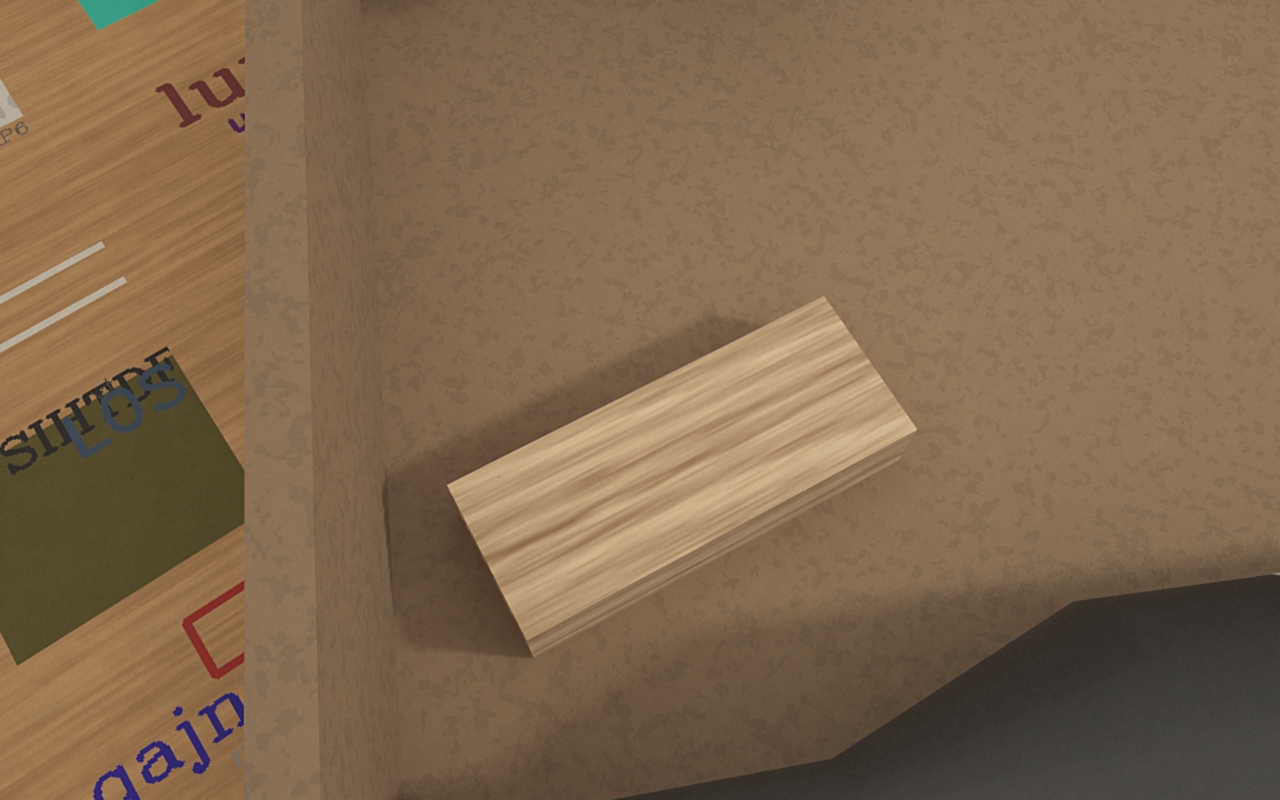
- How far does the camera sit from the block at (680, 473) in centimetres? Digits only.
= 25.1
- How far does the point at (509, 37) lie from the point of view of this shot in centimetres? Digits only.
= 32.4
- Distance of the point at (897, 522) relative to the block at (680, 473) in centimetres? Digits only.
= 5.5
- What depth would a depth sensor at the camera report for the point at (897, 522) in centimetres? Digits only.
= 26.8
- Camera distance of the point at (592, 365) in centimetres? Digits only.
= 28.3
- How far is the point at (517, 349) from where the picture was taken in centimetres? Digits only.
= 28.5
